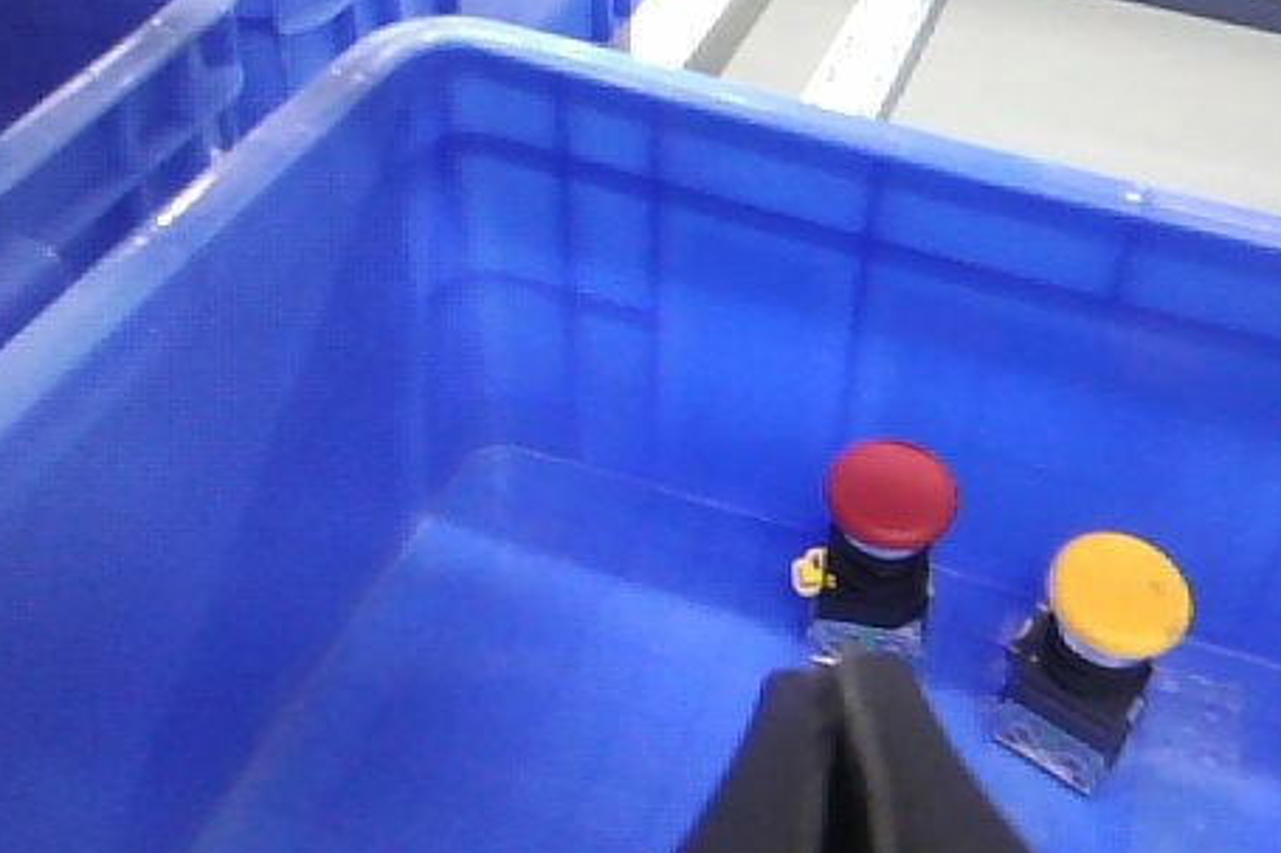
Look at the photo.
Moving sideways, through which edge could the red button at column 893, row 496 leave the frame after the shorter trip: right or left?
Right
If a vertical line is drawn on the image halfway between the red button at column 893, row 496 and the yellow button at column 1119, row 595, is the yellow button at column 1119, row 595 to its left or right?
Right
